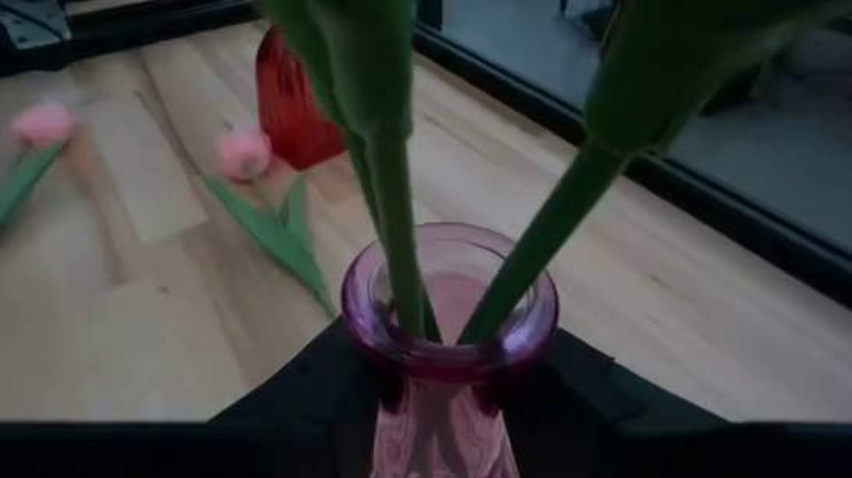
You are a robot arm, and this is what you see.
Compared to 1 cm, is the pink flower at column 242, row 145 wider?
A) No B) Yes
B
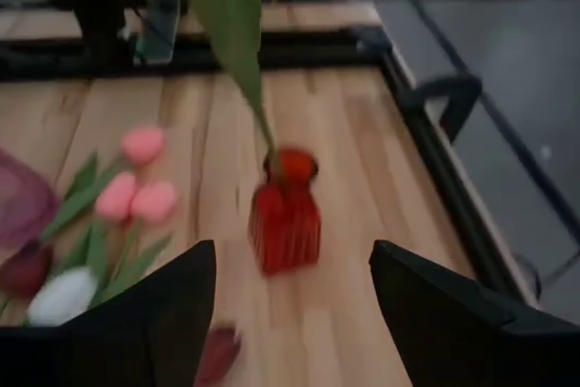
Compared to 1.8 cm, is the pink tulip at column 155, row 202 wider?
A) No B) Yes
B
